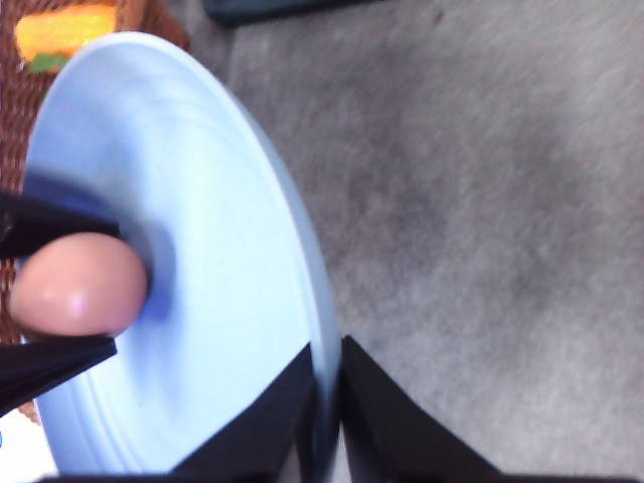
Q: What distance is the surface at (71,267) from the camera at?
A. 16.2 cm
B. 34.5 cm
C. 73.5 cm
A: A.
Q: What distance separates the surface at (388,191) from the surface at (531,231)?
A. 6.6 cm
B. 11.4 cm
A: A.
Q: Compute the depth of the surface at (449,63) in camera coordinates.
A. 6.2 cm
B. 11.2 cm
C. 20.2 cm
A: C.
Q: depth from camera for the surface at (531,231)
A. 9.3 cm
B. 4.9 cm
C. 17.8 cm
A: C.
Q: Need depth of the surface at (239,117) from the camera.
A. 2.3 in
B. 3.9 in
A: B.
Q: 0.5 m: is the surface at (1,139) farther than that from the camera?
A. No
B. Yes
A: A.
